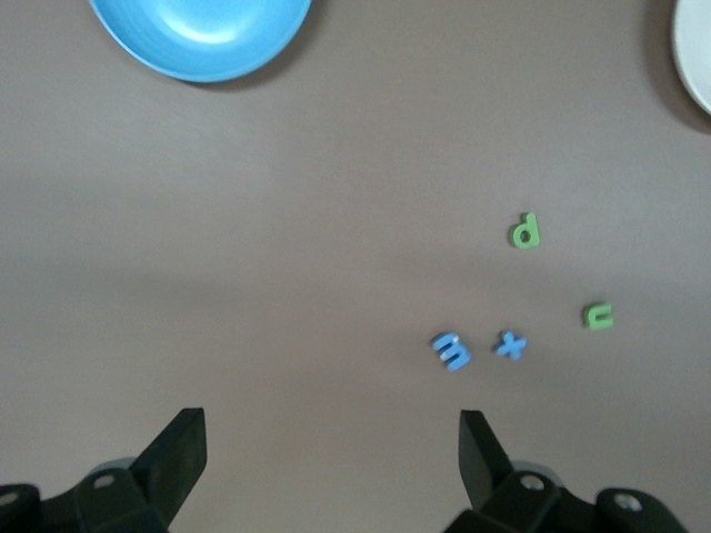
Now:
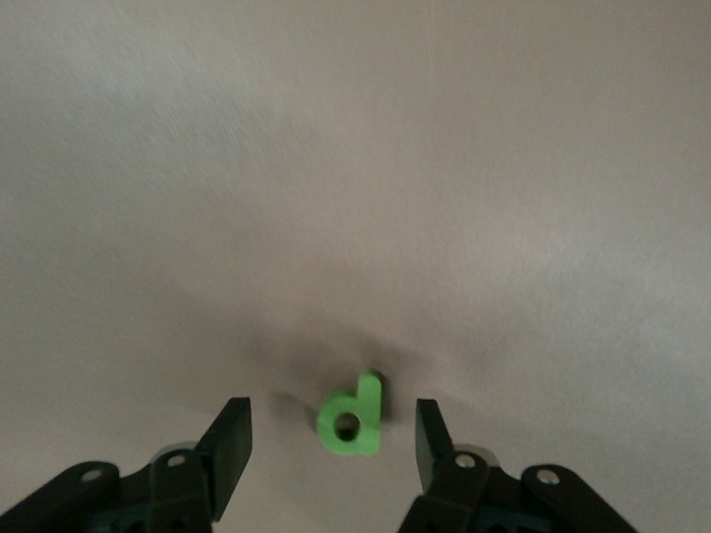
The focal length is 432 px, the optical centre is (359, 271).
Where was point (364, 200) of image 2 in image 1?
[509, 146]
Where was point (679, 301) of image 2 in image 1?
[639, 152]
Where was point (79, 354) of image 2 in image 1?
[408, 240]
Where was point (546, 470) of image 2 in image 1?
on the gripper
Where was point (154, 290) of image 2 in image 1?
[434, 204]
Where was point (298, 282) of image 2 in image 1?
[490, 186]
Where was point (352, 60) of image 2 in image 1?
[494, 94]
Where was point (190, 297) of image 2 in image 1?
[449, 203]
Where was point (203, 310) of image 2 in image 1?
[455, 207]
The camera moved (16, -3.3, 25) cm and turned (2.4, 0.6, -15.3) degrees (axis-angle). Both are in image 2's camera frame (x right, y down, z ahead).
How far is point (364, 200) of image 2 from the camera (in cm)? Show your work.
In image 1: (509, 146)
Lens distortion: small
With the camera's turn undone = (509, 146) rotated by (-2.4, -0.6, 15.3) degrees = (528, 208)
Disparity in x = 528 − 364 = 164 px
Pixels from centre = 528 − 359 = 169 px
Depth = (focal length × move right − pixels from centre × move ahead) / disparity = (432 × 16 − 169 × 25) / 164 = (6912 − 4225) / 164 = 2687 / 164 = 16.4 cm
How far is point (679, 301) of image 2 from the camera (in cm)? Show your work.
In image 1: (639, 152)
Lens distortion: small
With the camera's turn undone = (639, 152) rotated by (-2.4, -0.6, 15.3) degrees = (650, 248)
Disparity in y = 248 − 301 = -53 px
Pixels from centre = 248 − 271 = -23 px
Depth = (focal length × move down − pixels from centre × move ahead) / disparity = (432 × (-3.3) − (-23) × 25) / (-53) = (-1425.6 − (-575)) / (-53) = -850.6 / (-53) = 16.0 cm
